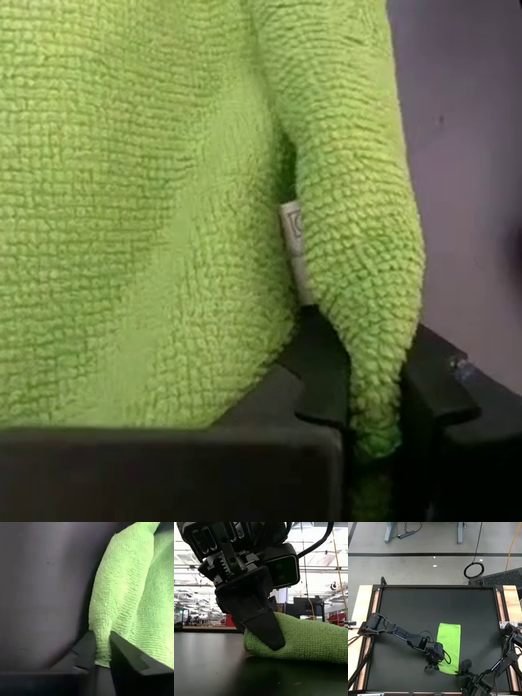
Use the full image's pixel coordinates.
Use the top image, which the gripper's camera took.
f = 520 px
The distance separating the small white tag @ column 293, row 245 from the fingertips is 25 millimetres.
